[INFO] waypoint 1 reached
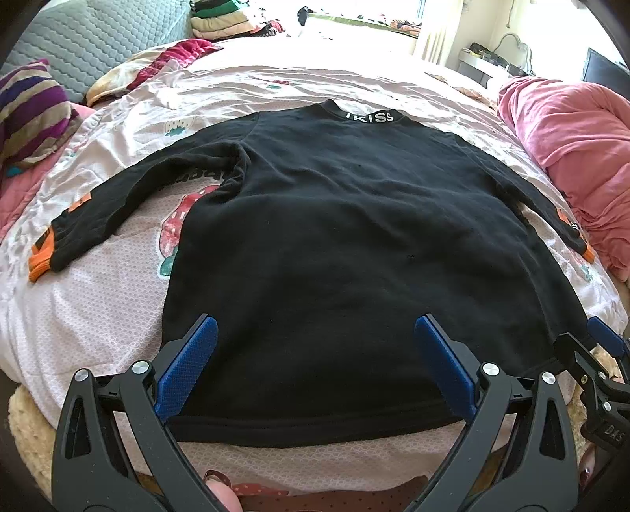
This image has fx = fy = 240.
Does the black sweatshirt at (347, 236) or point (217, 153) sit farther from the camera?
point (217, 153)
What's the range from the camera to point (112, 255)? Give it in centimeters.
17.4
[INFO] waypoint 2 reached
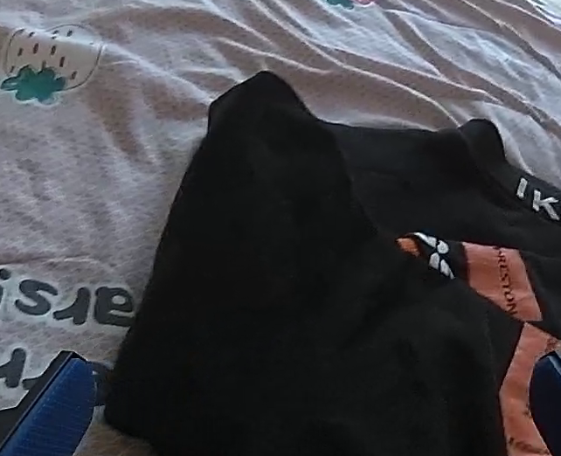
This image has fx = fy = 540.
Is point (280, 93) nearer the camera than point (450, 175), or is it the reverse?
point (280, 93)
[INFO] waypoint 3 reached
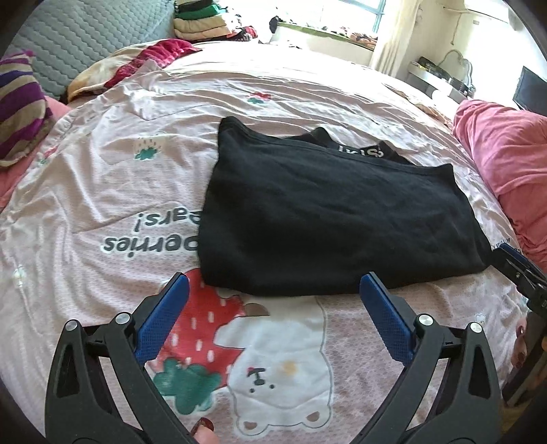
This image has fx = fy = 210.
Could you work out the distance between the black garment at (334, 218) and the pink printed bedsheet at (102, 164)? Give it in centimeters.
33.1
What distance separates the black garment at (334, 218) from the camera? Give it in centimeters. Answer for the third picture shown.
19.8
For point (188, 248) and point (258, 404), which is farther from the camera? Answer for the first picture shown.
point (188, 248)
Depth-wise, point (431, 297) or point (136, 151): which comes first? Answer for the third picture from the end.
point (431, 297)
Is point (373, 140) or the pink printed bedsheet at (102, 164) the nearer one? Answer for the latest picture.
pink printed bedsheet at (102, 164)
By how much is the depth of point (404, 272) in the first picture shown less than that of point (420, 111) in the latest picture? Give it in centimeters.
51.3
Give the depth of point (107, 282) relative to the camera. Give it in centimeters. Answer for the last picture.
13.9
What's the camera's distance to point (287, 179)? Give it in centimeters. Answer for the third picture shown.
22.3
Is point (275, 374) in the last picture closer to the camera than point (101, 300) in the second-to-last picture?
Yes.
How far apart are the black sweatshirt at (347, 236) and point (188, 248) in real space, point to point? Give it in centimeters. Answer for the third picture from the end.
12.5
